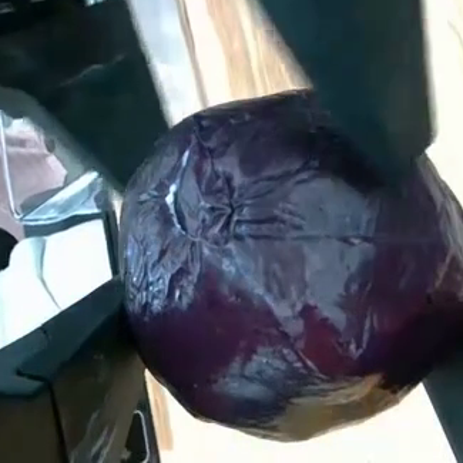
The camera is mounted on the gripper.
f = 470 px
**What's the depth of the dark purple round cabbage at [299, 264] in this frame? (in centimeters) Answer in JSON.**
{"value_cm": 6.3}

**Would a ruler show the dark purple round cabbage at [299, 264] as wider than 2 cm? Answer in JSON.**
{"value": true}

